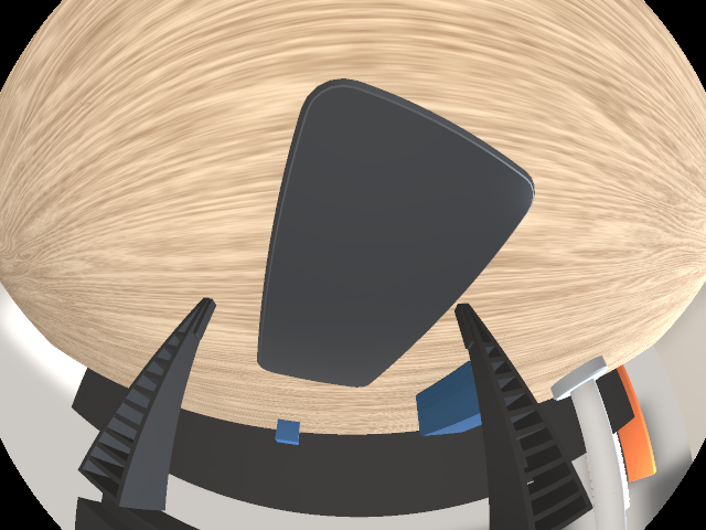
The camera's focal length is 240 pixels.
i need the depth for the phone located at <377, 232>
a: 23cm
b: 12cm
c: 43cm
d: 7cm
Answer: d
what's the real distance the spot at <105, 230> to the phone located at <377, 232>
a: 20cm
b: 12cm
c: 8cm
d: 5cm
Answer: b
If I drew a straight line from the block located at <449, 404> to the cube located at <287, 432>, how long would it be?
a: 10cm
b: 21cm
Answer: b
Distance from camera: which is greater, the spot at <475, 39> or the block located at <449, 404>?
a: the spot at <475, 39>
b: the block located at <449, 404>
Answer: b
